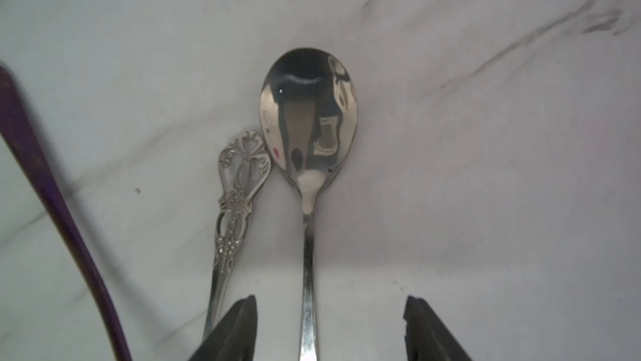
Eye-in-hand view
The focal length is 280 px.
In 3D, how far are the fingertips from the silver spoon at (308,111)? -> roughly 6.6 cm
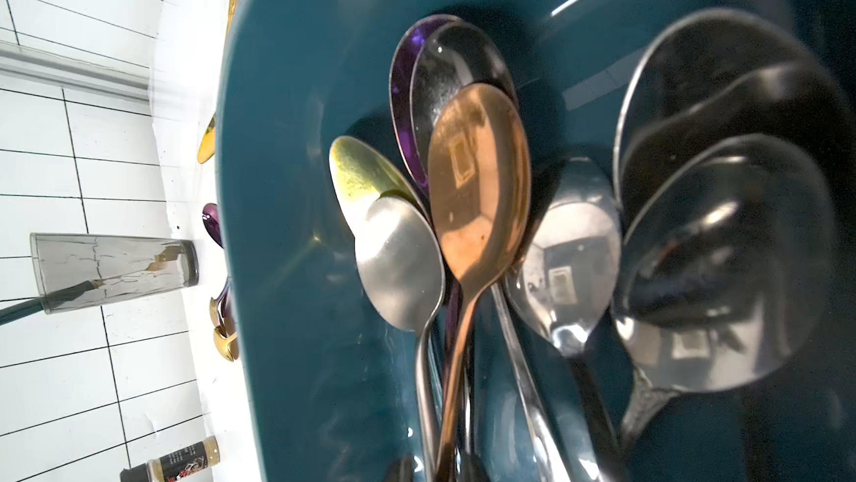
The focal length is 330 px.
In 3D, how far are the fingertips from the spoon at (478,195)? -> roughly 7.4 cm
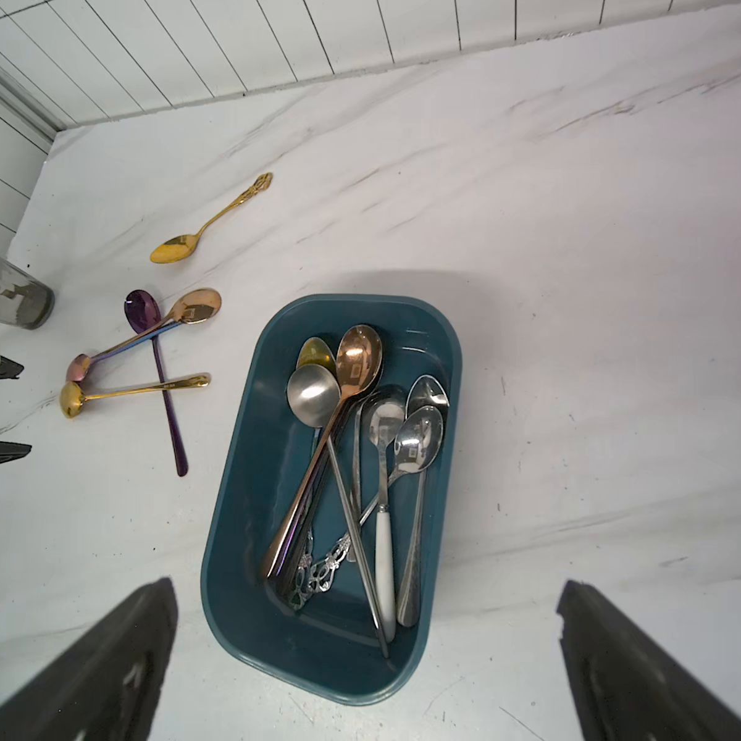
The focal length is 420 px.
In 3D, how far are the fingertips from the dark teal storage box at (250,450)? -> roughly 25.2 cm
